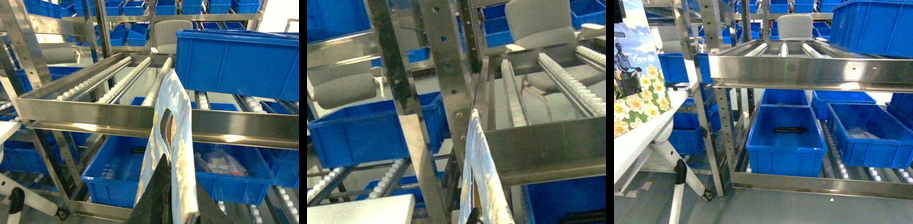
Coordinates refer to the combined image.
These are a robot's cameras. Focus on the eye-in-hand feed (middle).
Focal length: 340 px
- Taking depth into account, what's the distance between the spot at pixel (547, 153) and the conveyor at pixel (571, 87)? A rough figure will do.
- 34 centimetres.
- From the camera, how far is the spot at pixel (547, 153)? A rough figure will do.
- 54 centimetres.
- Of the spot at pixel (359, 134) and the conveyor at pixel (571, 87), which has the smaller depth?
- The conveyor at pixel (571, 87).
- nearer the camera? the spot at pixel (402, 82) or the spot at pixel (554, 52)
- The spot at pixel (402, 82).
